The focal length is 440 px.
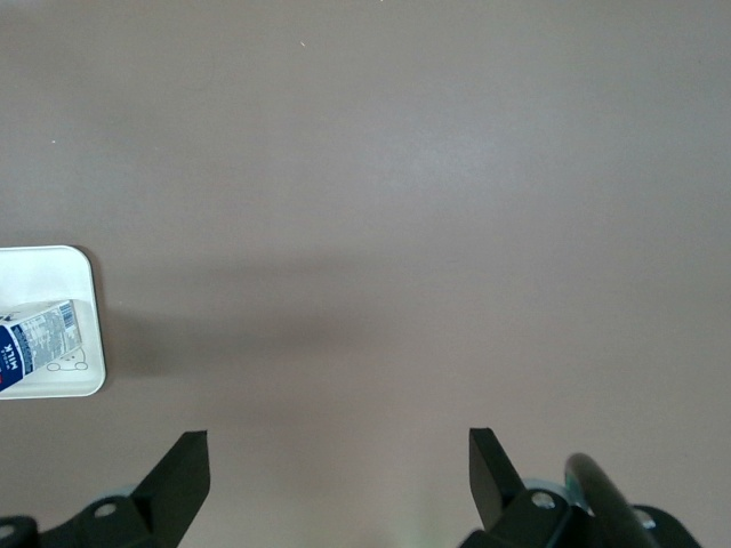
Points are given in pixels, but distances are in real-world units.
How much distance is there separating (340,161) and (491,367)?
0.355 m

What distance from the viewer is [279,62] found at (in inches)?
22.37

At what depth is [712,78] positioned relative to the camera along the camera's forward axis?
0.564m

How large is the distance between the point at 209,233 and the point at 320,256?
0.508 ft

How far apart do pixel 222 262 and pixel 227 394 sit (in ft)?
0.636

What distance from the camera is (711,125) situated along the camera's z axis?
574 mm

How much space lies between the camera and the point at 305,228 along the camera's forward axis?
60.2cm

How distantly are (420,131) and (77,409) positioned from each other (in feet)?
2.083

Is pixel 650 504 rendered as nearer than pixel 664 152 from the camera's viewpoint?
No

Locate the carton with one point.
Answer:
[34,336]

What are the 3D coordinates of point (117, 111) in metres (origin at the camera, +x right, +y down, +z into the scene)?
(-0.333, -0.218, 0.580)

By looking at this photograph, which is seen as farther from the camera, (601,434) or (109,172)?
(601,434)

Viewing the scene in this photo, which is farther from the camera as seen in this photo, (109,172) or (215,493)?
(215,493)

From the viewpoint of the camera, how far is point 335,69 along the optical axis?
569mm

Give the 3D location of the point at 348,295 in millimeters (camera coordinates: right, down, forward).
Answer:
(-27, 27, 615)

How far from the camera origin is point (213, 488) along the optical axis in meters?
0.664

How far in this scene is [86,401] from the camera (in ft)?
2.114

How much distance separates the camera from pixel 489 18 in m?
0.557
